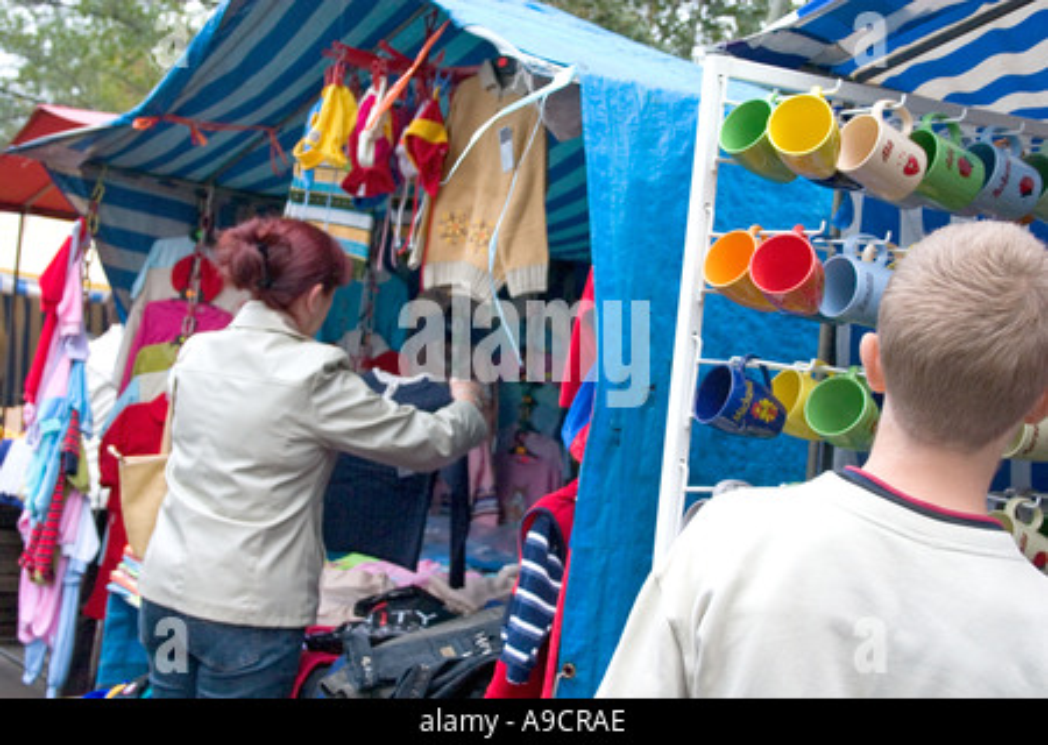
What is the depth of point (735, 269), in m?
1.861
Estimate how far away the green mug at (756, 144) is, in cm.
183.4
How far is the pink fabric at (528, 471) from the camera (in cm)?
425.8
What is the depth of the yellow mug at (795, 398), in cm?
198.2
